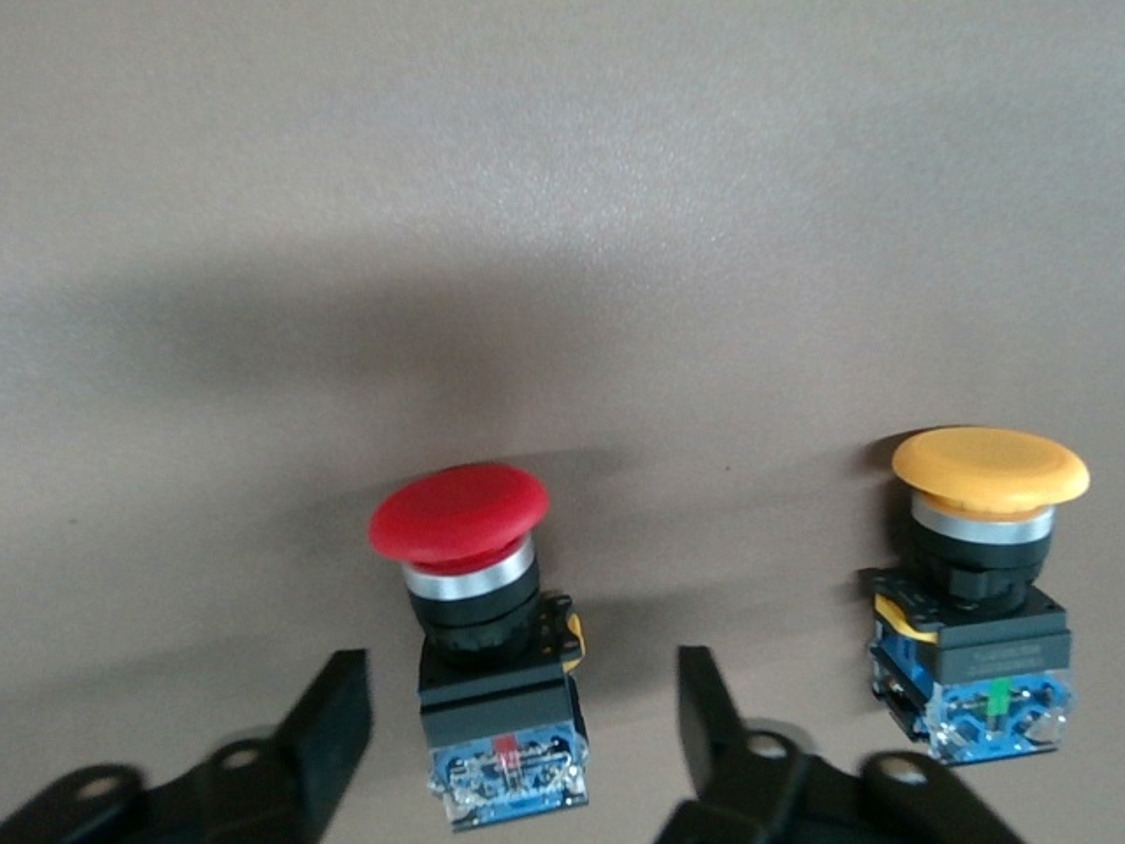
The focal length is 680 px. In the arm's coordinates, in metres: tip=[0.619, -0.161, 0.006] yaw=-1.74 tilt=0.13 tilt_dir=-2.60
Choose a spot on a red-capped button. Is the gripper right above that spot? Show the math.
Red-capped button: at (470, 618)
Spot straight below the gripper: (521, 672)
Gap right in the picture ≈ -0.010 m
Gap up in the picture ≈ 0.025 m
Picture right, in the arm's axes = (cos(yaw), sin(yaw)) = (cos(-1.74), sin(-1.74)) = (-0.168, -0.986)
Picture up, in the arm's axes = (-sin(yaw), cos(yaw)) = (0.986, -0.168)
Move = gap right × picture right + gap up × picture up = -0.010 × (-0.168, -0.986) + 0.025 × (0.986, -0.168) = (0.026, 0.006) m
New position = tip + move = (0.619, -0.161) + (0.026, 0.006) = (0.645, -0.155) m
Length of the move = √(0.026² + 0.006²) = 0.027 m
Lined up (within 0.02 m)? 0.027 ≥ 0.02, so no
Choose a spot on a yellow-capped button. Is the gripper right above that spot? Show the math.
Yellow-capped button: at (979, 570)
Spot straight below the gripper: (521, 672)
Gap right in the picture ≈ 0.102 m
Gap up in the picture ≈ 0.029 m
Picture right, in the arm's axes = (cos(yaw), sin(yaw)) = (cos(-1.74), sin(-1.74)) = (-0.168, -0.986)
Picture up, in the arm's axes = (-sin(yaw), cos(yaw)) = (0.986, -0.168)
Move = gap right × picture right + gap up × picture up = 0.102 × (-0.168, -0.986) + 0.029 × (0.986, -0.168) = (0.011, -0.105) m
New position = tip + move = (0.619, -0.161) + (0.011, -0.105) = (0.630, -0.266) m
Length of the move = √(0.011² + (-0.105)²) = 0.106 m
Lined up (within 0.02 m)? 0.106 ≥ 0.02, so no
